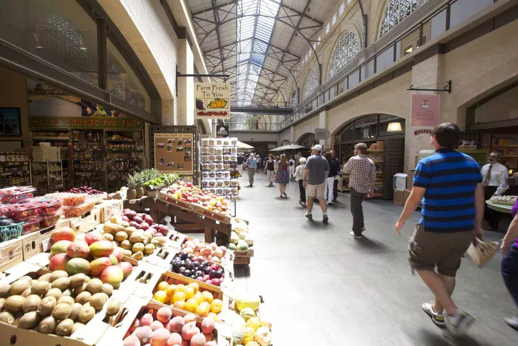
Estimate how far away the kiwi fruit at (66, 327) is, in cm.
127.9
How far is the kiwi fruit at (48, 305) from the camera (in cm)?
132.8
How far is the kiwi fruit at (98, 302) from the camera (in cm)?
147.9
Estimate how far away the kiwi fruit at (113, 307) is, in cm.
150.0
